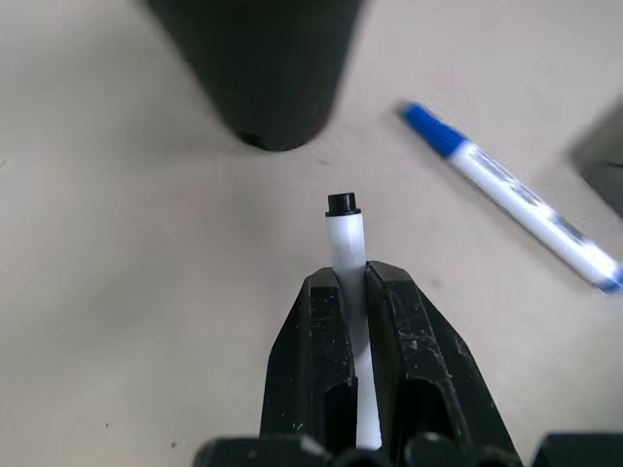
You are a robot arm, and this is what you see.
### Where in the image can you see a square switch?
square switch not visible

